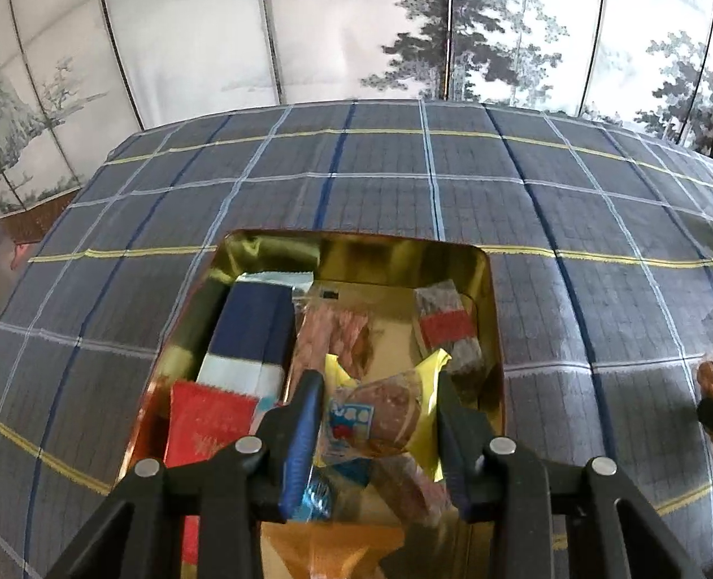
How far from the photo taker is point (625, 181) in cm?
33.6

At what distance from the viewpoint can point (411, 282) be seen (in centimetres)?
23.8

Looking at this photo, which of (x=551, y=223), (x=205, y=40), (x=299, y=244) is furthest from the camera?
(x=205, y=40)

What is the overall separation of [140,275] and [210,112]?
2.946ft

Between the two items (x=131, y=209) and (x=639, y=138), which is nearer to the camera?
(x=131, y=209)

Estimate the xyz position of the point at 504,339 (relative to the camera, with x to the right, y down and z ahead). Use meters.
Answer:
(0.099, 0.034, 0.216)

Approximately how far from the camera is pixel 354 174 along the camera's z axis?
0.350 metres

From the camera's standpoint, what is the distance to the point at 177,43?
2.406 feet

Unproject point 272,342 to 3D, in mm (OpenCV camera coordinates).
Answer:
(-52, 32, 209)

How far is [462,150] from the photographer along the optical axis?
376mm

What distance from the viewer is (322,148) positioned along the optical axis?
1.291 feet

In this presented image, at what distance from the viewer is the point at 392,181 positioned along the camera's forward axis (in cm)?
33.9

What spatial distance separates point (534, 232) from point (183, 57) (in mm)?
1067

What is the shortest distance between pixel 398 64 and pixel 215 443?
0.978 meters

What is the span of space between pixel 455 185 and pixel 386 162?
0.081m

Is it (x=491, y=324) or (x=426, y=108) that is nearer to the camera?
(x=491, y=324)

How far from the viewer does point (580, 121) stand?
453mm

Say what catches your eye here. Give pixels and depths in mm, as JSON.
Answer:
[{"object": "painted folding screen", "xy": [379, 9], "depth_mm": 690}, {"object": "red pack", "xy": [204, 422], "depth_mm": 160}, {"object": "open gold-lined tin", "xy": [356, 242], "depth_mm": 221}]
